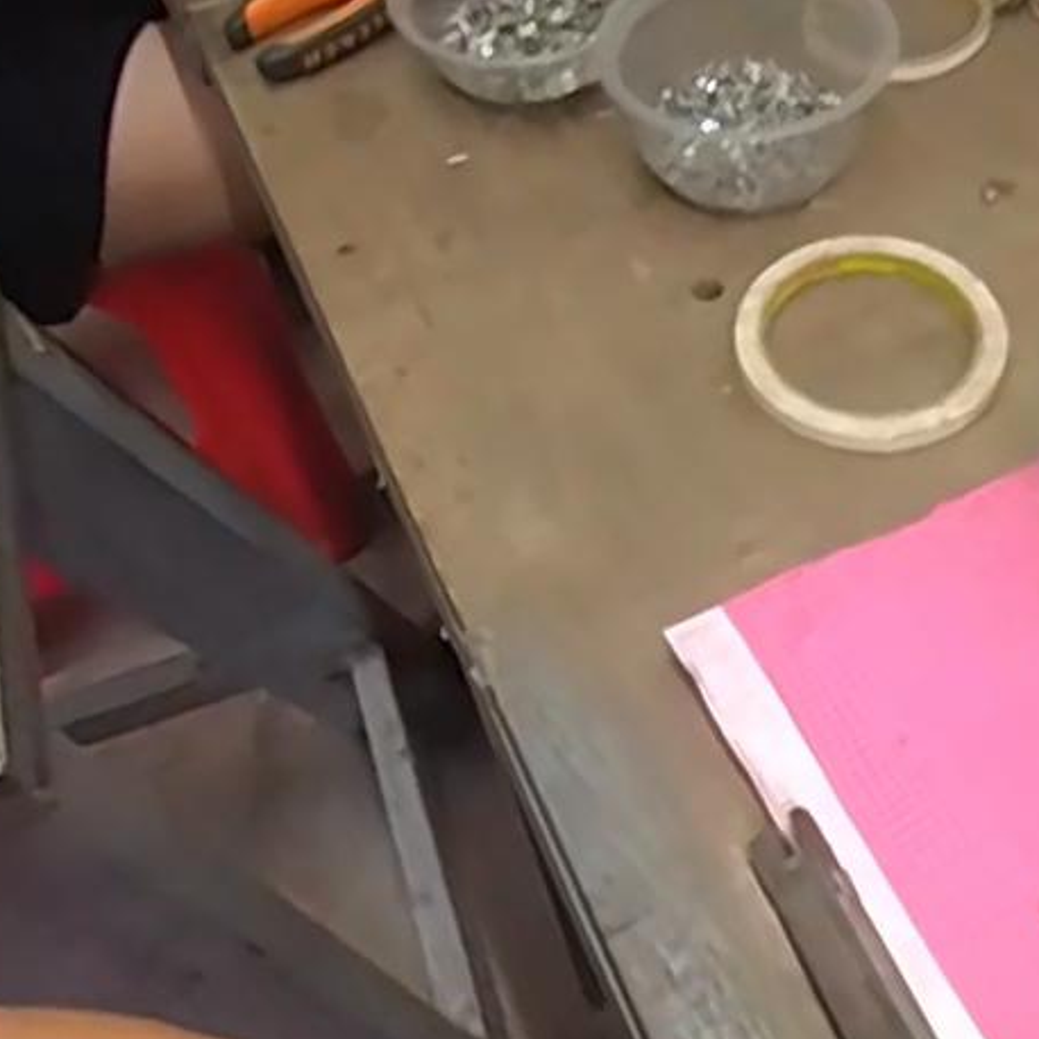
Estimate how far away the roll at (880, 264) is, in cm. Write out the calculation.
Edges: (732, 344), (1010, 344)
Real size ≈ 10.2 cm
Apparent size = 1010 − 732 = 278 px
Focal length ≈ 1410 px
Distance from the camera = focal length × real size / apparent size = 1410 × 10.2 / 278 = 51.7 cm
